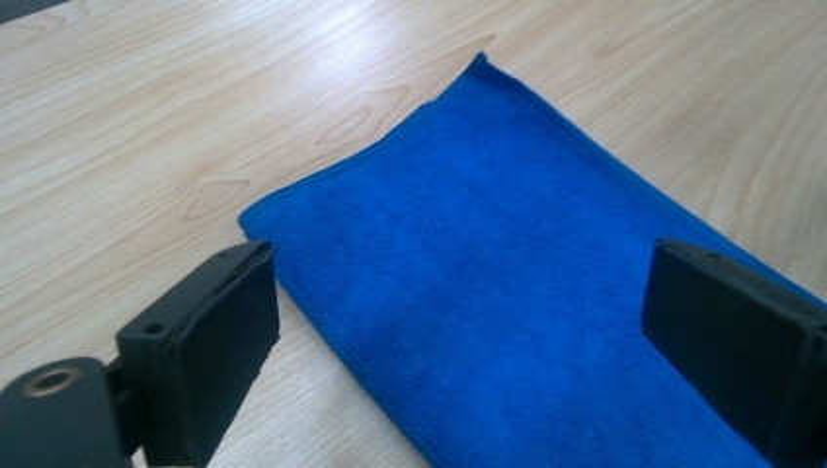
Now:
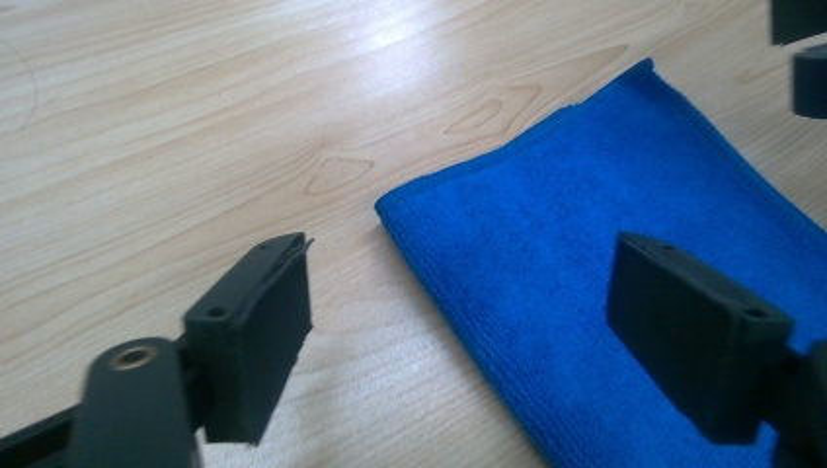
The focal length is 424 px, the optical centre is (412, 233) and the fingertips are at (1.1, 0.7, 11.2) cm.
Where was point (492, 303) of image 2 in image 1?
[343, 294]
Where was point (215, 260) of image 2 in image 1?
[102, 291]
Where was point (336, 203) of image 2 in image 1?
[214, 224]
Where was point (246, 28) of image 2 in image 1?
[128, 69]
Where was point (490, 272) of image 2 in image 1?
[343, 266]
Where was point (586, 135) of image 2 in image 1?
[442, 128]
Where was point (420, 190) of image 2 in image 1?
[275, 202]
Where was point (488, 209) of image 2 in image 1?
[344, 210]
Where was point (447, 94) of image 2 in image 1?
[320, 106]
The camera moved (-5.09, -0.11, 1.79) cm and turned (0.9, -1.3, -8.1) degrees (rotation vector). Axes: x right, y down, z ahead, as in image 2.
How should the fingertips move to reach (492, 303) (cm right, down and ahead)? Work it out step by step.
In image 1: (343, 294)
Lens distortion: small
With the camera's turn undone = (343, 294) rotated by (-0.9, 1.3, 8.1) degrees = (344, 291)
Disparity in x = 344 - 492 = -148 px
Pixels from centre = 344 - 412 = -68 px
Depth = (focal length * move right - pixels from centre * move ahead) / disparity = (424 * (-5.09) - (-68) * 1.79) / (-148) = (-2158.16 - (-121.72)) / (-148) = -2036.44 / (-148) = 13.8 cm
Right of the camera = (x - centre x) * depth / focal length = (492 - 412) * 13.8 / 424 = 2.6 cm
Down from the camera = (y - centre y) * depth / focal length = (303 - 233) * 13.8 / 424 = 2.3 cm
From the fingertips = (right, down, depth) - fingertips = (2.6, 2.3, 13.8) - (1.1, 0.7, 11.2) = (1.5, 1.6, 2.6) cm
Between the fingers? no
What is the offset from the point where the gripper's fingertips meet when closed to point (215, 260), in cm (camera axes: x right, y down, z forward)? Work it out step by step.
In image 1: (102, 291)
Lens distortion: small
With the camera's turn undone = (102, 291) rotated by (-0.9, 1.3, 8.1) degrees = (111, 254)
Disparity in x = 111 - 215 = -104 px
Pixels from centre = 111 - 412 = -301 px
Depth = (focal length * move right - pixels from centre * move ahead) / disparity = (424 * (-5.09) - (-301) * 1.79) / (-104) = (-2158.16 - (-538.79)) / (-104) = -1619.37 / (-104) = 15.6 cm
Right of the camera = (x - centre x) * depth / focal length = (215 - 412) * 15.6 / 424 = -7.2 cm
Down from the camera = (y - centre y) * depth / focal length = (260 - 233) * 15.6 / 424 = 1.0 cm
From the fingertips = (right, down, depth) - fingertips = (-7.2, 1.0, 15.6) - (1.1, 0.7, 11.2) = (-8.3, 0.3, 4.4) cm
Between the fingers? no
